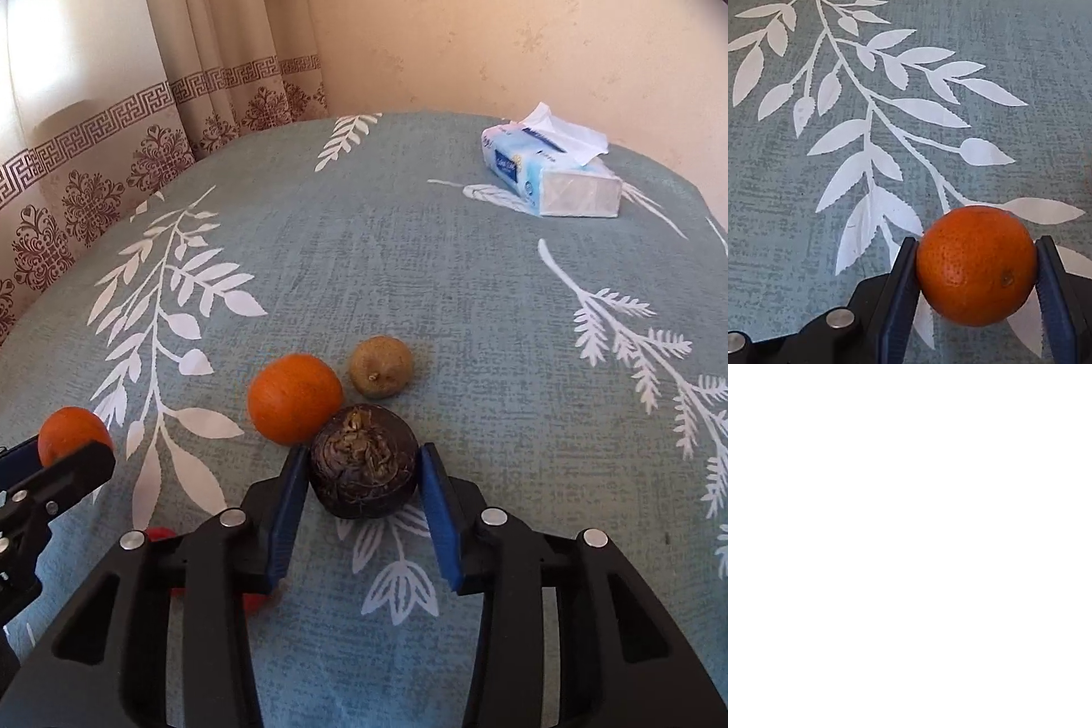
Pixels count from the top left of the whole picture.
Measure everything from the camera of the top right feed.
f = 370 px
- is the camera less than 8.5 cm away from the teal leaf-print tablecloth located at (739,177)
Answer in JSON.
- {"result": false}
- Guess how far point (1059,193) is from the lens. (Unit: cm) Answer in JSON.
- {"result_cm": 17.7}
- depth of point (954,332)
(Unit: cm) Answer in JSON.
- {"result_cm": 13.6}
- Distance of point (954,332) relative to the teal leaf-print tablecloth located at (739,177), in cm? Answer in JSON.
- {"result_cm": 12.4}
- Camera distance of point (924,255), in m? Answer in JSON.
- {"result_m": 0.107}
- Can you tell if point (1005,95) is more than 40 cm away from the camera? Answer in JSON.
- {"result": false}
